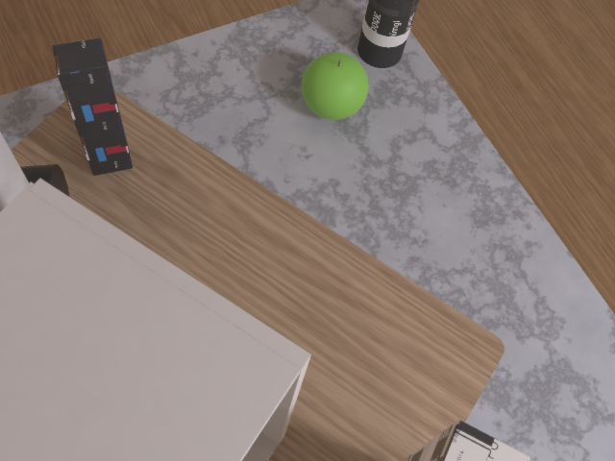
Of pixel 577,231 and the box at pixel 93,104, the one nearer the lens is the box at pixel 93,104.
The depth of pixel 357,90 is 80.8cm.
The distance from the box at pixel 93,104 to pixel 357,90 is 30.1cm.
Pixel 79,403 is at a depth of 40.8cm.
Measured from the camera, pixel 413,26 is 212.7cm away.
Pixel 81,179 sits 78.9cm from the camera.
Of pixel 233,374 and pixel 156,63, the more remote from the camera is pixel 156,63.
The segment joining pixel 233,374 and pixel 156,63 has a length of 56.0cm.
